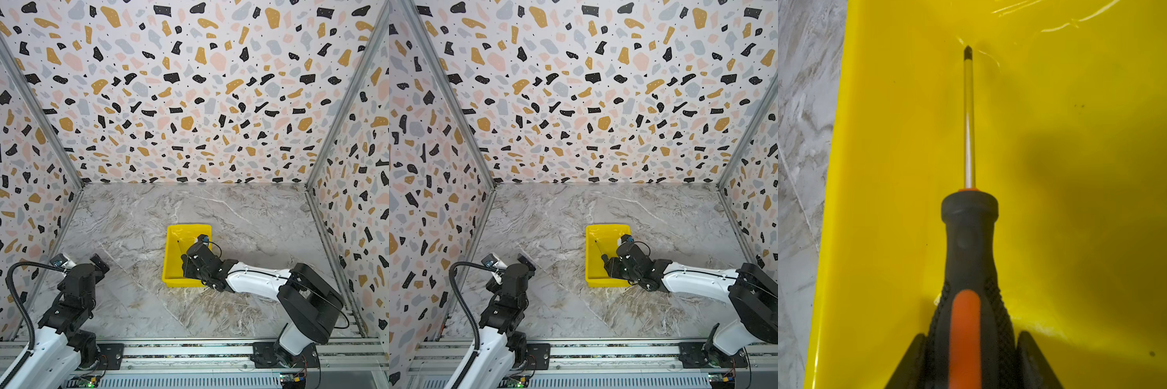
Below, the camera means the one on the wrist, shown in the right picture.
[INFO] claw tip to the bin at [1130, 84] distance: 13 centimeters
